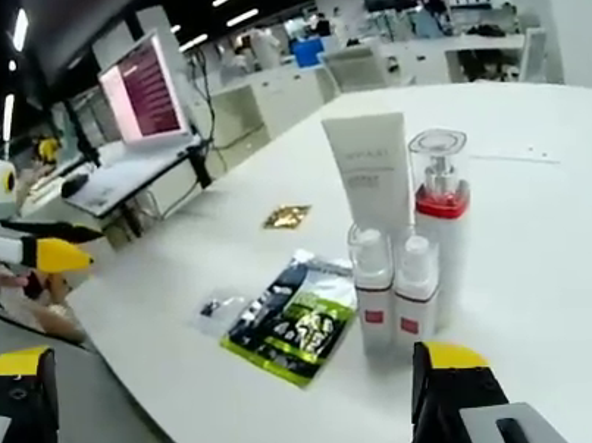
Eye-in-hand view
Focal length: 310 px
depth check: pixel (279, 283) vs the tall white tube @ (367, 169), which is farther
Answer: pixel (279, 283)
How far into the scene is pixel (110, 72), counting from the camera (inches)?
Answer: 24.7 in
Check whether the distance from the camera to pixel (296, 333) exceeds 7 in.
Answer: yes
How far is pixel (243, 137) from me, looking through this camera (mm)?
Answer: 3794 mm
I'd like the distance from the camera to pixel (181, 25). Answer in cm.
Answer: 418.6 cm
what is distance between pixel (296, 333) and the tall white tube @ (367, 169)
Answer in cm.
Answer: 17.4 cm
